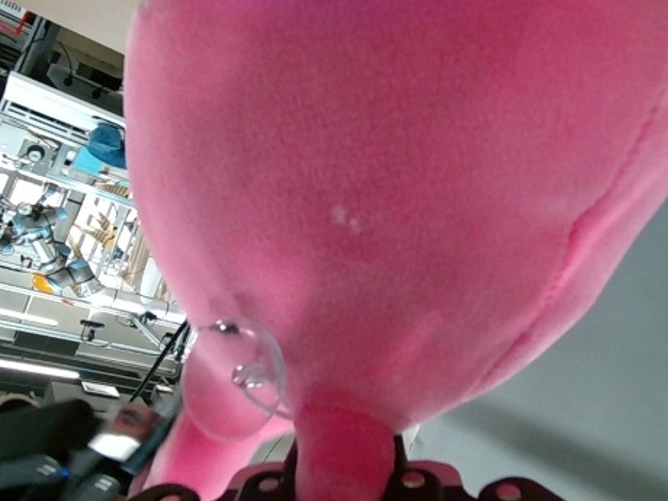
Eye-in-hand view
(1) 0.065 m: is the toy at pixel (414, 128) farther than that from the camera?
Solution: Yes
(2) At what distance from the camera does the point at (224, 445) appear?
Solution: The point at (224, 445) lies at roughly 0.188 m from the camera.
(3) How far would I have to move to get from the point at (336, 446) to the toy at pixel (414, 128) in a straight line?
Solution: The point at (336, 446) and the toy at pixel (414, 128) are 0.069 m apart.
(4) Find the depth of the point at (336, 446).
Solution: The point at (336, 446) appears at a camera distance of 0.122 m.
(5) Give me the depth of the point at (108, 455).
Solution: The distance between the lens and the point at (108, 455) is 0.327 m.
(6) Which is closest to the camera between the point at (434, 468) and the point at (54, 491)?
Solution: Depth-wise, of the point at (434, 468) and the point at (54, 491), the nearer is the point at (434, 468).
